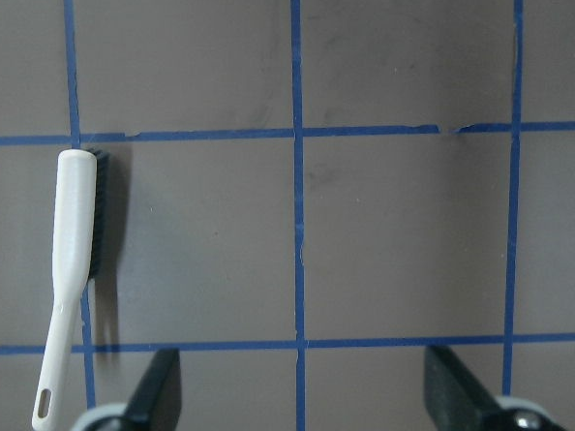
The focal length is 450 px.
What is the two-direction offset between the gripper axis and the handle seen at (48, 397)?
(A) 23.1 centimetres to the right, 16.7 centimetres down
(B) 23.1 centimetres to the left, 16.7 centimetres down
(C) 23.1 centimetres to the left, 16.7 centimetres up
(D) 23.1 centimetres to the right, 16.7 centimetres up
B
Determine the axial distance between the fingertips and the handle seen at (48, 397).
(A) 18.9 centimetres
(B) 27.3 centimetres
B
